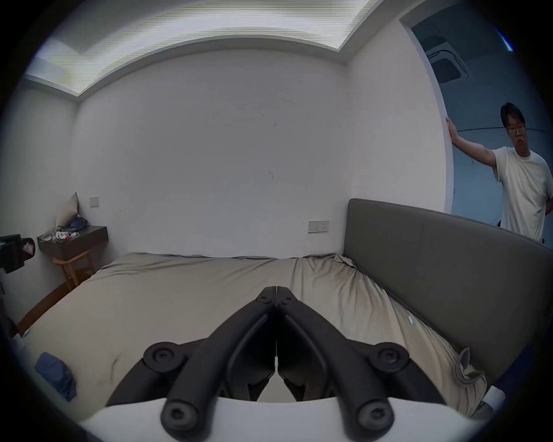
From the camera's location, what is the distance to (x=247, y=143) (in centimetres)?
109.8

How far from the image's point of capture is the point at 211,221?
1169 millimetres

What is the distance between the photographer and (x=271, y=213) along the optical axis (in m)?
1.23

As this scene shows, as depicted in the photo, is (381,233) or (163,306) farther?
(381,233)

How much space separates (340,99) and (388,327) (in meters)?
1.65

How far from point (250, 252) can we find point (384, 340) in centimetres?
106.0

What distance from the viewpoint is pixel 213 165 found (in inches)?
42.98

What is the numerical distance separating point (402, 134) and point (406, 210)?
45.6cm

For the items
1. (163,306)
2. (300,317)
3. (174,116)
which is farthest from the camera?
(174,116)

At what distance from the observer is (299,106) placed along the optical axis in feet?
3.56

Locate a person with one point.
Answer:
(523, 186)

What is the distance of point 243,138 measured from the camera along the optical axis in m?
1.09

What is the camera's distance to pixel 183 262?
107.7cm

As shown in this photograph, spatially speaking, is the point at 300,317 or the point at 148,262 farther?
the point at 148,262

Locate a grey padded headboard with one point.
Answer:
(433,268)

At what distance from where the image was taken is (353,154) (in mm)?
1221

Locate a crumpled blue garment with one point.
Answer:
[54,378]

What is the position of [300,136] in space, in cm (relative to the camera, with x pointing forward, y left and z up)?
(114.1, -18.7, 65.0)

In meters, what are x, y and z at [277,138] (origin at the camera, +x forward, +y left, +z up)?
(1.121, -0.007, 0.621)

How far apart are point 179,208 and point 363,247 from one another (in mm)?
1395
